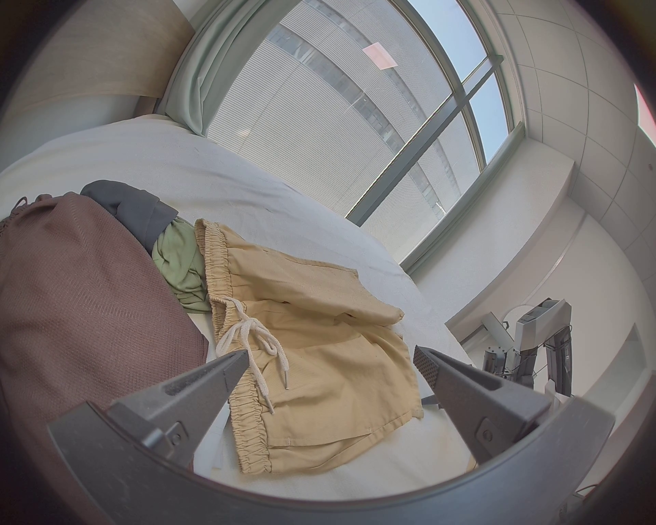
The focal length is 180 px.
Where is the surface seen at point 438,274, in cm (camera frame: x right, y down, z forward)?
(130.2, 13.8, 188.1)

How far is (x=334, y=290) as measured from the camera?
40.1 centimetres

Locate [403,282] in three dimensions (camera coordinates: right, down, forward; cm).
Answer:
(47.0, 12.3, 104.2)

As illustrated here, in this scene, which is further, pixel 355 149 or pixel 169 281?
pixel 355 149

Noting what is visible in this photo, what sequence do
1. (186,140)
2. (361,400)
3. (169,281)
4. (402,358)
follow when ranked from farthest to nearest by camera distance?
(186,140), (402,358), (361,400), (169,281)

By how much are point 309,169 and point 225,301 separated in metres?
1.235

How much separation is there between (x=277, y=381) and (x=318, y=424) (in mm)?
70

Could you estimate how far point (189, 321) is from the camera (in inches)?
6.07

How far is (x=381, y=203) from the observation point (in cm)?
149.8

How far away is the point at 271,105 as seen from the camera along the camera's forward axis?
81.1 cm

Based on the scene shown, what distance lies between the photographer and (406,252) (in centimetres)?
210.3

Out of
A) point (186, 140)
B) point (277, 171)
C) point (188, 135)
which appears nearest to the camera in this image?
point (186, 140)

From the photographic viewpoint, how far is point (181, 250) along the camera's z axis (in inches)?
7.30

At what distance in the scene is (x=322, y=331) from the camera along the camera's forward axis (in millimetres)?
272

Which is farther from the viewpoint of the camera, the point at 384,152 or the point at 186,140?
the point at 384,152

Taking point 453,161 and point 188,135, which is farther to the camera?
point 453,161

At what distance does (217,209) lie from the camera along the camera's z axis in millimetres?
343

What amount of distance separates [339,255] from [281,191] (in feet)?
1.393

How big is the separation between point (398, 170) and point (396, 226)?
616 mm

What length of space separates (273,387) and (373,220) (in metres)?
1.618

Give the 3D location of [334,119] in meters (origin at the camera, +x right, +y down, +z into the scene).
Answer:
(0.045, -0.971, 0.998)

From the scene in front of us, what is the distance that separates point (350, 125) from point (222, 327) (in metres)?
1.396

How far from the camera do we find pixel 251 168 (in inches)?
30.98
